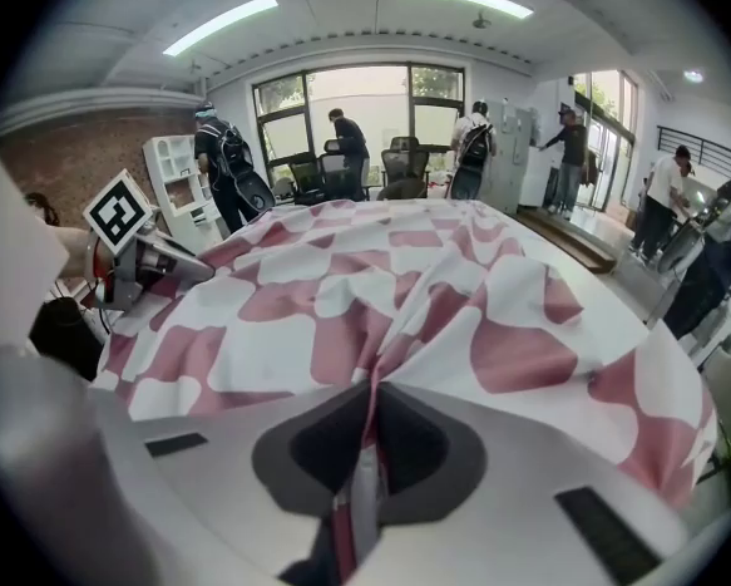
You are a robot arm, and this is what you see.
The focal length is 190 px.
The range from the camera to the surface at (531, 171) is 208.8cm.
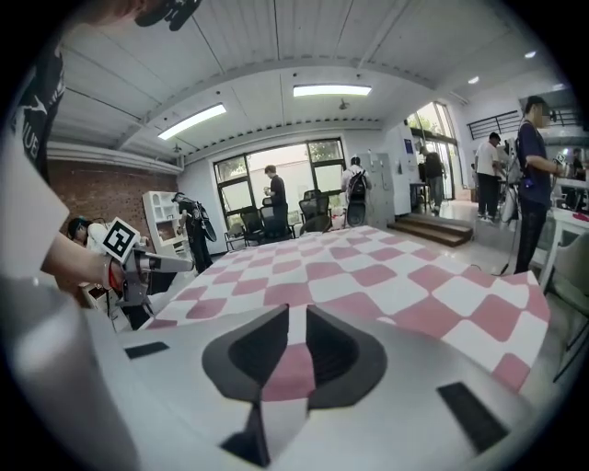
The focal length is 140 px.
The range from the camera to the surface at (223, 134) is 254.7cm.
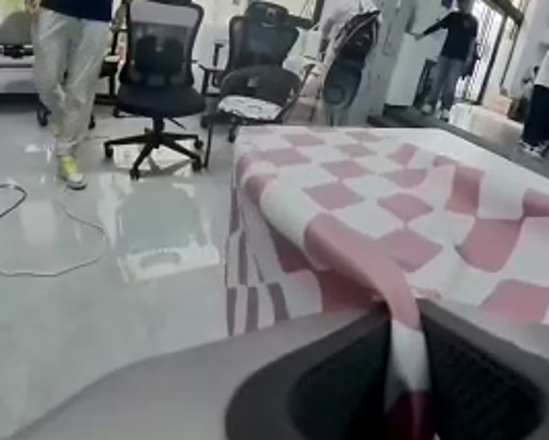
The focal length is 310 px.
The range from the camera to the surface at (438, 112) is 371.8cm.
